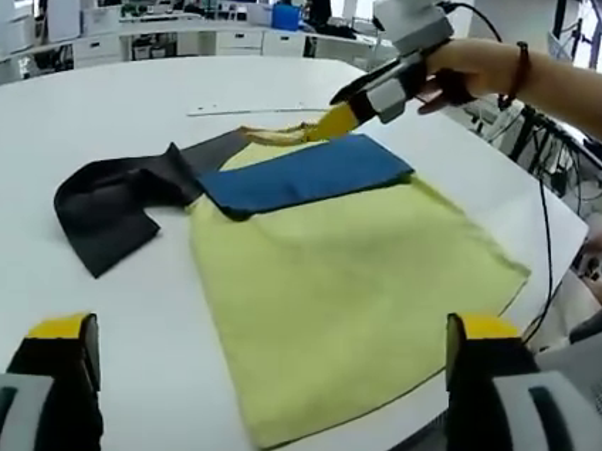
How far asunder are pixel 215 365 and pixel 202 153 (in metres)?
0.31

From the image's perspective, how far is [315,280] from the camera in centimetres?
27.8

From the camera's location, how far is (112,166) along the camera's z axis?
0.32m

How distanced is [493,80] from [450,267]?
0.21 metres

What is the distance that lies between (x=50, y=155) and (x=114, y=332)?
35.5 cm

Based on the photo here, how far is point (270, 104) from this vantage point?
24.05 inches

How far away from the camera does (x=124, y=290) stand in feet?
0.75

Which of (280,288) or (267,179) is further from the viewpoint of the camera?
(267,179)

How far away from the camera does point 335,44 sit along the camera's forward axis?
308.7cm

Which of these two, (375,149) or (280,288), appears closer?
(280,288)

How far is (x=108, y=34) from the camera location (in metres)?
1.51

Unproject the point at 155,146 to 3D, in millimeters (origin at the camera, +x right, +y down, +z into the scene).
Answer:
(-224, -119, 413)

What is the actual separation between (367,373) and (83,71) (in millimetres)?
1118

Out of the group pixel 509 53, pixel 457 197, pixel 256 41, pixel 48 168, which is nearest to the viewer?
pixel 509 53

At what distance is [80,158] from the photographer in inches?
14.06

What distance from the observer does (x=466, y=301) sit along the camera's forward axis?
0.28 metres

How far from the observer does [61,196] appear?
0.25m

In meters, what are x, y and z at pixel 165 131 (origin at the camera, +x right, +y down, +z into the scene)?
(-0.230, -0.158, 0.455)

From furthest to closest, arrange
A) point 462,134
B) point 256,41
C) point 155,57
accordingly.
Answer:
point 155,57, point 256,41, point 462,134

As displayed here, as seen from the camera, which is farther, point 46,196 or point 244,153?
point 244,153

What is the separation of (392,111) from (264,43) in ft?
7.87

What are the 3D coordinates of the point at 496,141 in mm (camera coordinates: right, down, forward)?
(2046, -791, 2533)

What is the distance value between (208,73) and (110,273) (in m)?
0.71
